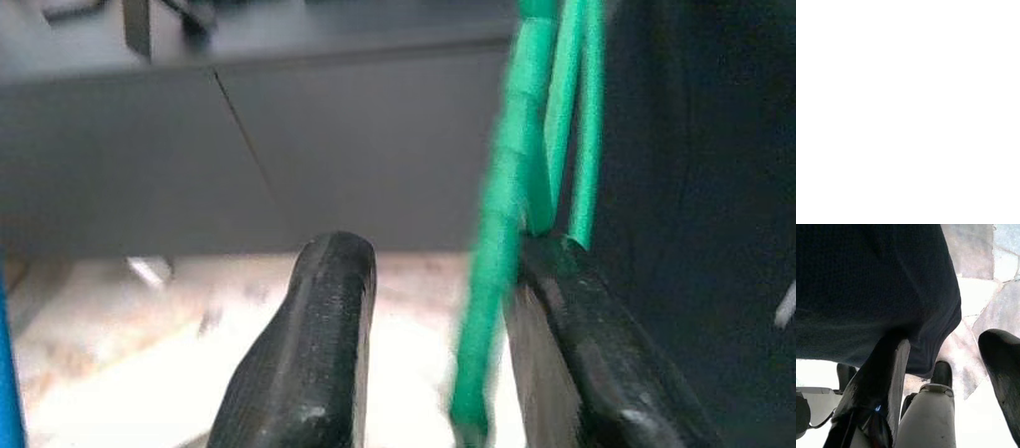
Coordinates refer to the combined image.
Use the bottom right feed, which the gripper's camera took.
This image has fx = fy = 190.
Query: If I'm looking through this camera, how far away is the spot at x=887, y=253 (mm)? No need to be exact.
Result: Roughly 67 mm
Query: Of the spot at x=1013, y=268 and the black garment @ x=857, y=285, which one is farther from the camera?
Result: The spot at x=1013, y=268
Query: Please identify which of the spot at x=902, y=320 and the spot at x=887, y=274 is nearest the camera.
Result: The spot at x=887, y=274
Query: The spot at x=928, y=261 closer than 200 mm to the lens?
Result: Yes
Query: Camera-to-spot at x=982, y=246 range (mm)? No need to be exact.
Result: Roughly 604 mm
